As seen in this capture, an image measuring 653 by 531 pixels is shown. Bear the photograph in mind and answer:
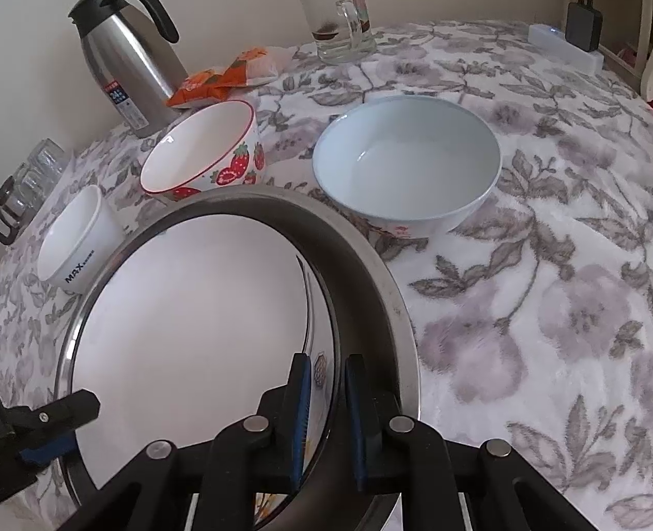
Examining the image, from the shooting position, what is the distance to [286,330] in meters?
0.15

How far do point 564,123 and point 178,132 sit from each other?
37.3cm

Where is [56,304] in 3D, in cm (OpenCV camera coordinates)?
(-33.9, 4.4, 29.0)

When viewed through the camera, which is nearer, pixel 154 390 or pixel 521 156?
pixel 154 390

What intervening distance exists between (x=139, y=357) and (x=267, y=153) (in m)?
0.21

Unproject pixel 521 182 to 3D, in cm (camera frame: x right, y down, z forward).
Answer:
(14.6, -6.4, 20.0)

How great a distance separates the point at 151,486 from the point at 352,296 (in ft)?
0.33

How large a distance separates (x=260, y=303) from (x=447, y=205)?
0.408 feet

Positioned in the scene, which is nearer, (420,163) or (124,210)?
(420,163)

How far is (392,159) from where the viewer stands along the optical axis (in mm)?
210

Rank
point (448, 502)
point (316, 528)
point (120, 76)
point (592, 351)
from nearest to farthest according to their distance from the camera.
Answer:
point (448, 502)
point (316, 528)
point (592, 351)
point (120, 76)

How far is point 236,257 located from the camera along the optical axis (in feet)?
0.56

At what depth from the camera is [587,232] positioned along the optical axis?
6.54 inches

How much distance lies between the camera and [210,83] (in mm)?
370

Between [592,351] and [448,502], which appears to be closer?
[448,502]

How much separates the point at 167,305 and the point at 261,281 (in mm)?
76

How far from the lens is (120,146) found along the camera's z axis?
0.45 meters

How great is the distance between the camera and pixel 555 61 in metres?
0.28

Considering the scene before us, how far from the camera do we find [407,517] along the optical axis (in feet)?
0.15

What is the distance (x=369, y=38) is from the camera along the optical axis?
13.46 inches

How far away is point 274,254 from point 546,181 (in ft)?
0.68

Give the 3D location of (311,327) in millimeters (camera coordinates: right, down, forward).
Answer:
(-7, 27, 136)

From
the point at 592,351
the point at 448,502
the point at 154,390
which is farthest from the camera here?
the point at 154,390
